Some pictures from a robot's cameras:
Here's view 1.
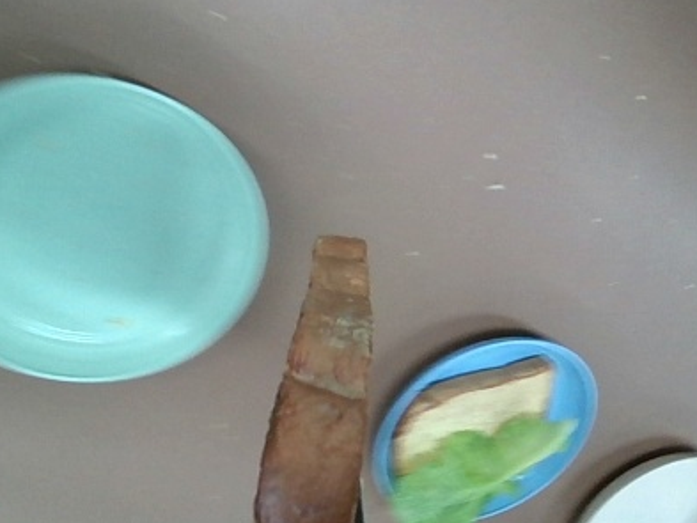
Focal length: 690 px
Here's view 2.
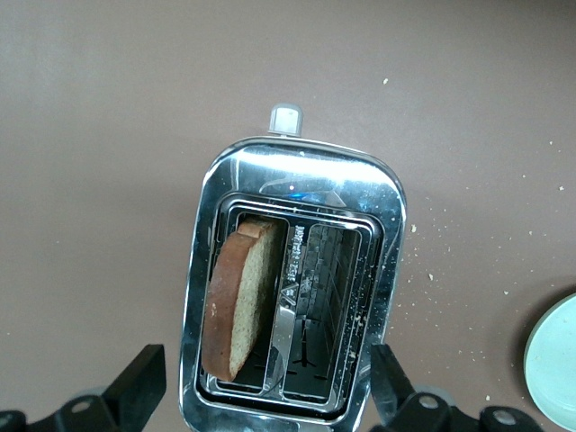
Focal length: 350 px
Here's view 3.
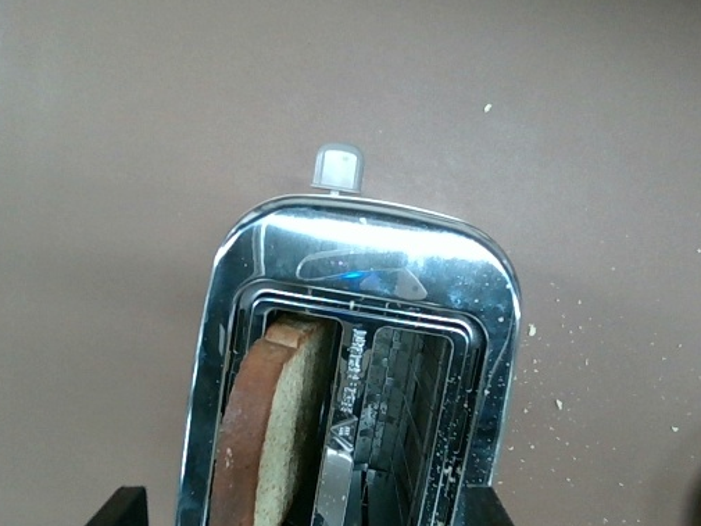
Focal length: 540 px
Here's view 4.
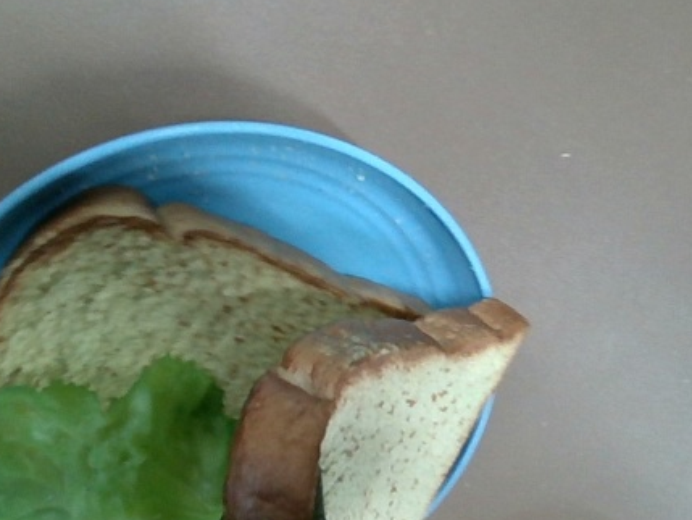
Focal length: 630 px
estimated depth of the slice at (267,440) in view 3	21.1 cm.
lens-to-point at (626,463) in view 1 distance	71.8 cm.
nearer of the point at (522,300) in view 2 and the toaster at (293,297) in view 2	The toaster at (293,297) in view 2.
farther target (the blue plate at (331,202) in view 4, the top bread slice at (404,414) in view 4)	The blue plate.
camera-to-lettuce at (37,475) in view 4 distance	15.9 cm.
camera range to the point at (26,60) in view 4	17.8 cm.
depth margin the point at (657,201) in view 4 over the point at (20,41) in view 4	9.2 cm.
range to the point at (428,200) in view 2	42.2 cm.
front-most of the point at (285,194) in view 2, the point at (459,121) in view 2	The point at (285,194) in view 2.
